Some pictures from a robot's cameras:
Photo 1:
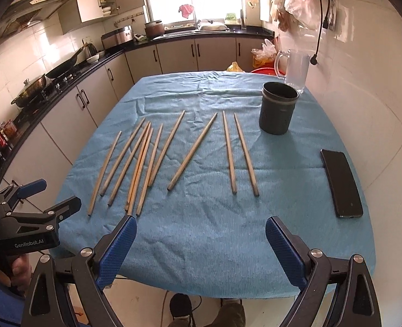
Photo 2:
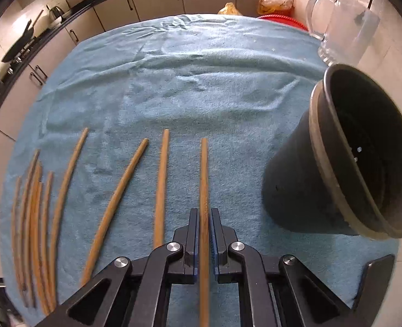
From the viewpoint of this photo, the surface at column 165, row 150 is 14.5 cm away.
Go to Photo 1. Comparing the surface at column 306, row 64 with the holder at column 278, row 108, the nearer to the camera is the holder at column 278, row 108.
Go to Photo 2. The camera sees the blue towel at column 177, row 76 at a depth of 18.0 cm.
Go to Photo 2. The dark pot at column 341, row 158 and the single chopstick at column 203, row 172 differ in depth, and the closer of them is the dark pot.
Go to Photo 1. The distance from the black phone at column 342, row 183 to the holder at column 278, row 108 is 20.5 cm.
